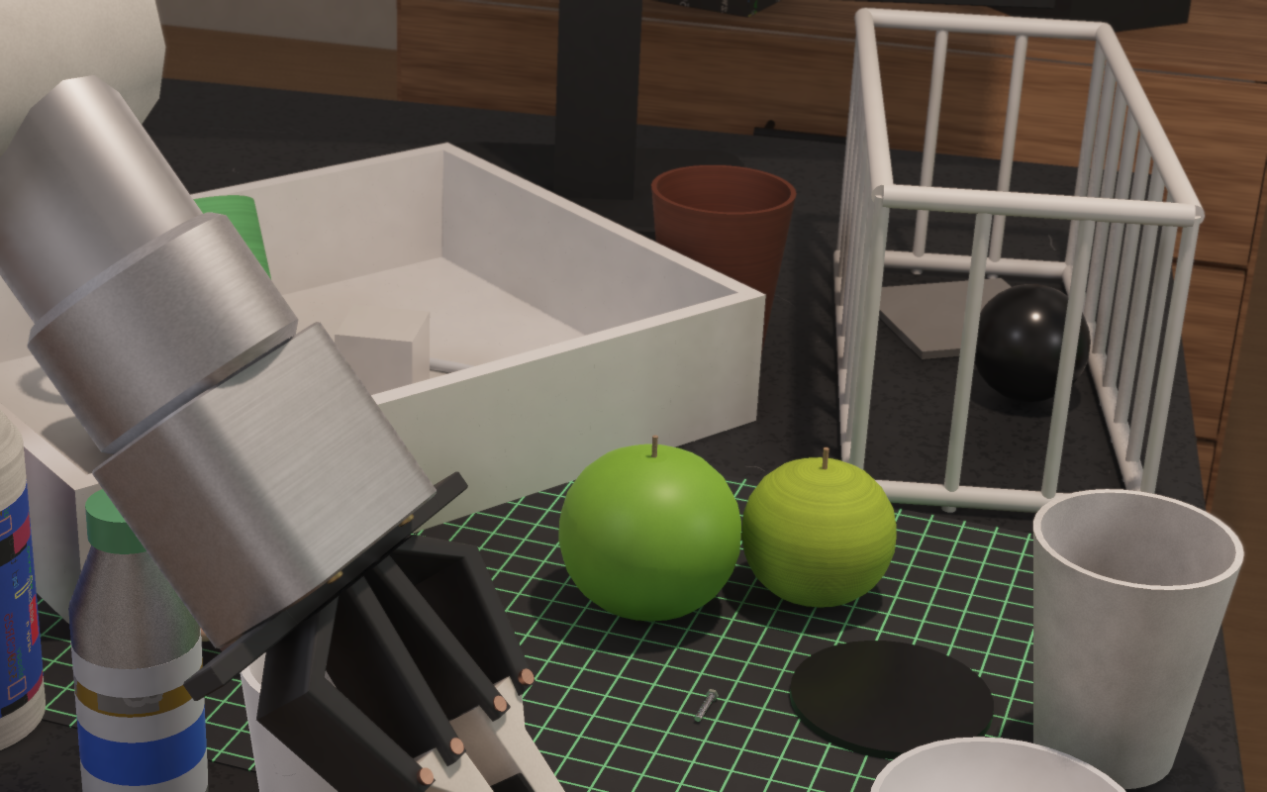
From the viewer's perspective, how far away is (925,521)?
108.3 centimetres

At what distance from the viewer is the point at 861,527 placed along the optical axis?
3.170 ft

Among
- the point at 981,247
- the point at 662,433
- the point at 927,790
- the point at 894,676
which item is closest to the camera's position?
the point at 927,790

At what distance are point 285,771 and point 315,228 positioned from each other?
628 millimetres

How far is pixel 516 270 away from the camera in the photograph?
1312 mm

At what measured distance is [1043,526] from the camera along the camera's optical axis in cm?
87.8

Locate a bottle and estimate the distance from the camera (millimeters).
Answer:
(134, 667), 778 millimeters

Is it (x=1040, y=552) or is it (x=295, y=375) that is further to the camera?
(x=1040, y=552)

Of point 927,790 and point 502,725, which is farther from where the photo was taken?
point 927,790

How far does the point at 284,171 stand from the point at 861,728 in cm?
76.6

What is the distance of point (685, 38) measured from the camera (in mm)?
1910

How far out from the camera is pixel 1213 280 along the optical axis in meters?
1.89

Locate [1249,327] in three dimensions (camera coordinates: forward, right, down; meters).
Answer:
(3.549, 1.023, -0.114)

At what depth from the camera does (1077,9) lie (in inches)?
74.54

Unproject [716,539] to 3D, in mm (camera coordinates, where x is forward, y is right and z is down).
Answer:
(950, 37, 64)

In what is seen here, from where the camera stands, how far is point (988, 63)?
185.8 centimetres

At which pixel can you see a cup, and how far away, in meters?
(1121, 633), 0.837 meters

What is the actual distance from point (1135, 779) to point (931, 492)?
0.24 metres

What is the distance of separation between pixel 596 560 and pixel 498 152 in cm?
65.3
